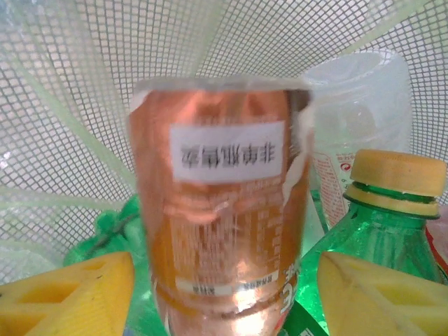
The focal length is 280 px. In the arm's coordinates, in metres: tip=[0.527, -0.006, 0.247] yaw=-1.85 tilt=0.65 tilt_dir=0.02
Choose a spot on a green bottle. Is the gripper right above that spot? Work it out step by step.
Green bottle: pixel (395, 187)
Going straight down, the gripper lands at: (226, 266)
Error right in the image ≈ 0.056 m
Error up in the image ≈ 0.026 m
Image right, in the arm's axes = (cos(yaw), sin(yaw)) = (cos(-1.85), sin(-1.85)) = (-0.276, -0.961)
Image up, in the arm's axes = (-sin(yaw), cos(yaw)) = (0.961, -0.276)
Move = error right · image right + error up · image up = 0.056 · (-0.276, -0.961) + 0.026 · (0.961, -0.276) = (0.010, -0.061) m
New position = tip + move = (0.527, -0.006) + (0.010, -0.061) = (0.537, -0.067) m
Distance to move = √(0.010² + (-0.061)²) = 0.062 m
Lined up (within 0.02 m)? 0.062 ≥ 0.02, so no
